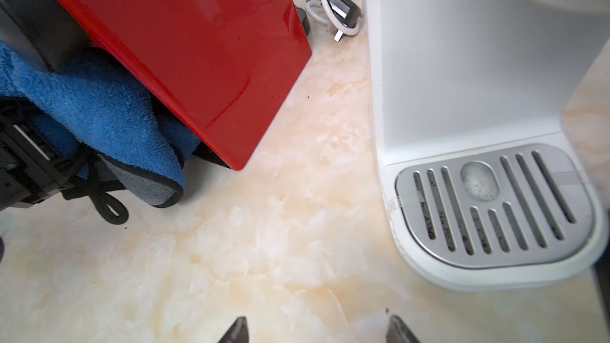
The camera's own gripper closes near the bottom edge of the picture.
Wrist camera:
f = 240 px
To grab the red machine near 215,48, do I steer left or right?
Left
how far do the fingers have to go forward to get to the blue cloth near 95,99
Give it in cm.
Around 11.1 centimeters
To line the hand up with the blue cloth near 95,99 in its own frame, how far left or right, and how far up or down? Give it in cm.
Left by 15.3 centimeters, then up by 6.9 centimeters
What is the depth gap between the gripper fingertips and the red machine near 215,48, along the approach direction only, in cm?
Around 16.4 centimeters
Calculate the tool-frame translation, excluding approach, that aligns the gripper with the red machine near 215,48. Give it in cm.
Left by 8.5 centimeters, then up by 10.1 centimeters
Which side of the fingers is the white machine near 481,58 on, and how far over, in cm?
Right by 8.8 centimeters
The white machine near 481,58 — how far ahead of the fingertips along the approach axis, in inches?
Around 3.4 inches
